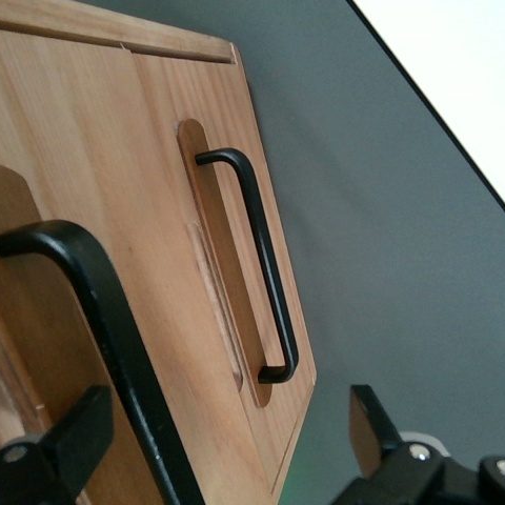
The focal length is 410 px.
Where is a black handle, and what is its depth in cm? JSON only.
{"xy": [62, 241], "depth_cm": 11.5}
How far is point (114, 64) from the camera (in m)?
0.191
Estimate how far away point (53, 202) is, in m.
0.148
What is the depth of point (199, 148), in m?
0.254
